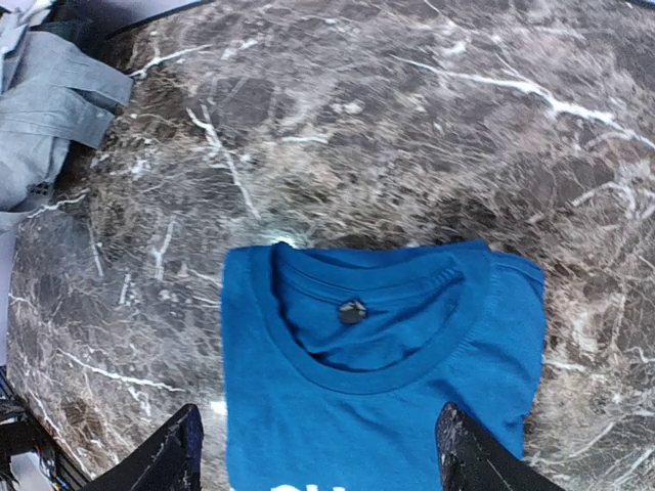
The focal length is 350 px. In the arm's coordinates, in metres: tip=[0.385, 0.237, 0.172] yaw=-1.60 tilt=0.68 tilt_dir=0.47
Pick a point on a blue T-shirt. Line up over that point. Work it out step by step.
Blue T-shirt: pixel (335, 399)
Where the gripper would land: (393, 354)
Gap right in the image ≈ -0.040 m
Gap up in the image ≈ -0.033 m
Image right, in the arm's axes = (cos(yaw), sin(yaw)) = (cos(-1.60), sin(-1.60)) = (-0.029, -1.000)
Image up, in the arm's axes = (-sin(yaw), cos(yaw)) = (1.000, -0.029)
Move = gap right · image right + gap up · image up = -0.040 · (-0.029, -1.000) + (-0.033) · (1.000, -0.029) = (-0.032, 0.041) m
Target = tip + move = (0.385, 0.237) + (-0.032, 0.041) = (0.353, 0.278) m
Distance to move = √((-0.032)² + 0.041²) = 0.052 m
Lined up before moving (within 0.02 m)? 0.052 ≥ 0.02, so no
